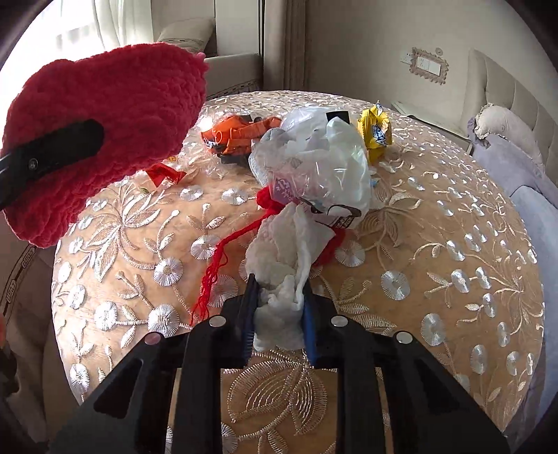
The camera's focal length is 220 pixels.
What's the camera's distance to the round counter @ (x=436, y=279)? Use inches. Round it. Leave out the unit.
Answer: 5
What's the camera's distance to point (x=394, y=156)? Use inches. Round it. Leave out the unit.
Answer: 10
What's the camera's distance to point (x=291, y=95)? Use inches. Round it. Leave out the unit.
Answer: 18
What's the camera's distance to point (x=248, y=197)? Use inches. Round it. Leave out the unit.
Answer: 8
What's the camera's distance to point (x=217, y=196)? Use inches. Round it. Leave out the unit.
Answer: 8
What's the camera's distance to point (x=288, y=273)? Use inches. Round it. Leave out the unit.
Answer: 4
